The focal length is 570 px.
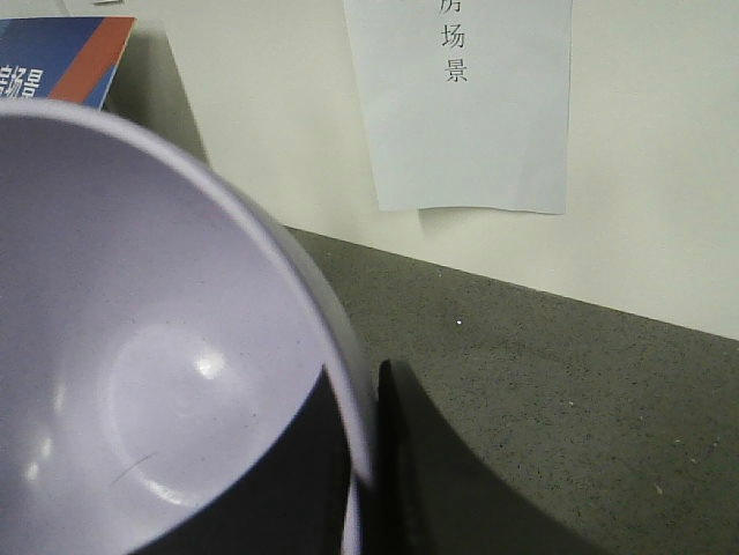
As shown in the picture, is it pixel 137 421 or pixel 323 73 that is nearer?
pixel 137 421

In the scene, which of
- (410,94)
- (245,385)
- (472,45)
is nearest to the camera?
(245,385)

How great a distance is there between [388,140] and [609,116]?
0.218 meters

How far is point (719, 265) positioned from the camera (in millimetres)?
532

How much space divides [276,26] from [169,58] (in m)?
0.253

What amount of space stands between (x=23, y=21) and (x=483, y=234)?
2.917ft

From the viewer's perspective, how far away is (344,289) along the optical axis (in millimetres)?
758

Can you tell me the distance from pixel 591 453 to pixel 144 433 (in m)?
0.442

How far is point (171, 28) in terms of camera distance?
0.817 meters

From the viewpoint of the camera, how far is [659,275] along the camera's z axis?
57.6 cm

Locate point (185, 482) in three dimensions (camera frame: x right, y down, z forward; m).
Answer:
(-0.050, 0.061, 0.157)

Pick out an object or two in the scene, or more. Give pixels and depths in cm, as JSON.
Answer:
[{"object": "lavender bowl", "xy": [137, 380], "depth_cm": 16.1}]

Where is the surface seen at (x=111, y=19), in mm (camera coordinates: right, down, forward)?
(-373, -349, 828)

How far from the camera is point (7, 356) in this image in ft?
0.496

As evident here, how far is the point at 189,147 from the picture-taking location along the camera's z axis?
970 millimetres

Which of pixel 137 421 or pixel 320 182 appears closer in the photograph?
pixel 137 421

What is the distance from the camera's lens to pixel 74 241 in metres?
0.145

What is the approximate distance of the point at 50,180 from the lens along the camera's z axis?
5.12 inches
